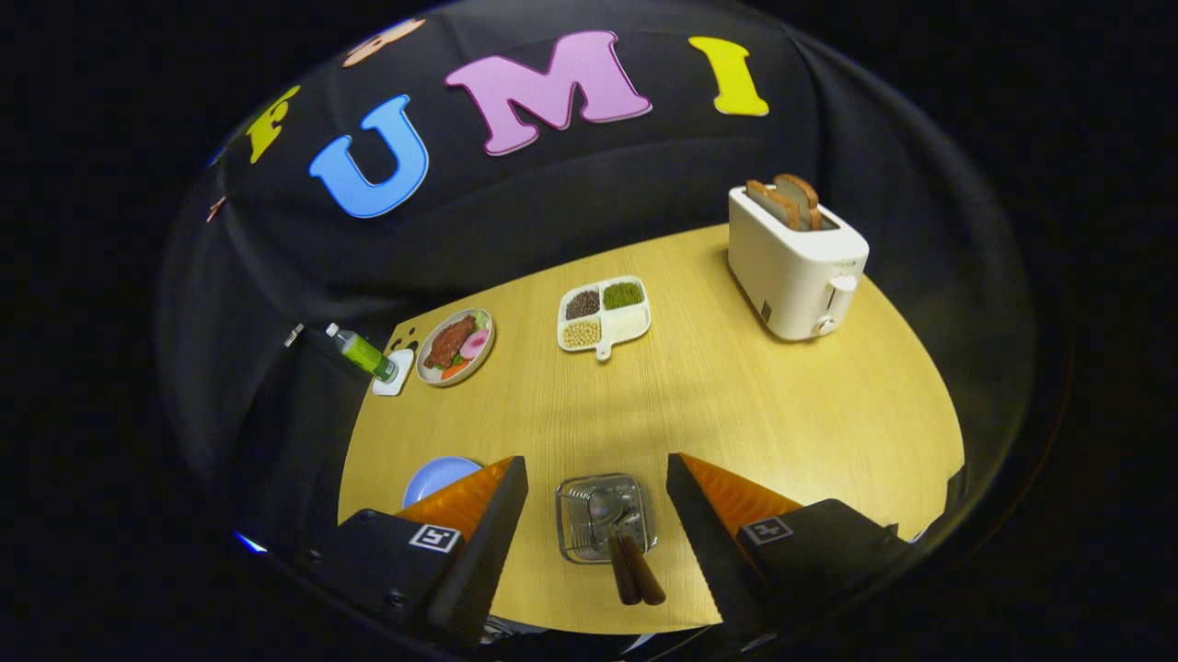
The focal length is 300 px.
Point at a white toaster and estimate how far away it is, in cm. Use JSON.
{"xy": [795, 268], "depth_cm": 25.0}
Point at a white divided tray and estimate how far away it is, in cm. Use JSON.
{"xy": [623, 323], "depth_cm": 47.4}
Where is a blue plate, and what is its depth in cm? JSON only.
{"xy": [444, 470], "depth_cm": 37.7}
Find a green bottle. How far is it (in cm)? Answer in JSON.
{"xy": [353, 346], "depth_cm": 50.6}
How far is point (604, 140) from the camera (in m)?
0.452
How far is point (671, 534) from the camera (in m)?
0.253
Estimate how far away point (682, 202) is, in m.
0.584
